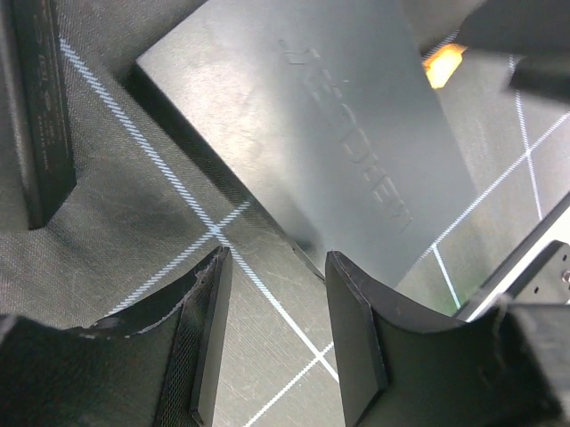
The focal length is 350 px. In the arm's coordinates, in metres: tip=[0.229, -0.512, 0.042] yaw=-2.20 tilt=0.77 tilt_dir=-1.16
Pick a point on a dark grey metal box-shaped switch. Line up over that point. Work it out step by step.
Dark grey metal box-shaped switch: pixel (309, 95)
Going straight down, the gripper lands at: (254, 241)
Gap right in the picture ≈ 0.013 m
Gap up in the picture ≈ 0.066 m
Picture right, in the arm's axes = (cos(yaw), sin(yaw)) = (cos(-2.20), sin(-2.20)) = (-0.589, -0.808)
Picture up, in the arm's axes = (-sin(yaw), cos(yaw)) = (0.808, -0.589)
Move = gap right × picture right + gap up × picture up = 0.013 × (-0.589, -0.808) + 0.066 × (0.808, -0.589) = (0.046, -0.049) m
Target = tip + move = (0.229, -0.512) + (0.046, -0.049) = (0.275, -0.561) m
Distance to move = √(0.046² + (-0.049)²) = 0.067 m
Lined up before the move (within 0.02 m)? 0.067 ≥ 0.02, so no
